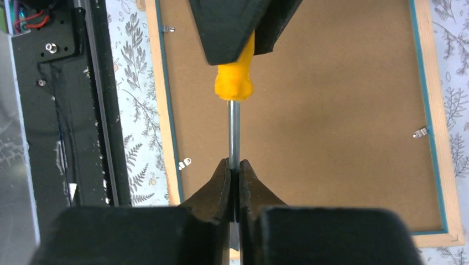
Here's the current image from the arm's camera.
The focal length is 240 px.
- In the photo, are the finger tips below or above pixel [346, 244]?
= above
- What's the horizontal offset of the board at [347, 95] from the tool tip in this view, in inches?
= right 5.3
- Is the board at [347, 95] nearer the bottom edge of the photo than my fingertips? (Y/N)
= N
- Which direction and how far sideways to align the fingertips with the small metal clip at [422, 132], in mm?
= right 217
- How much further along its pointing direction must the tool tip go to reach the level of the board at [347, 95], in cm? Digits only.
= 14.0
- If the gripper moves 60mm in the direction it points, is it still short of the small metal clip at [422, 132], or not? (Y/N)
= Y
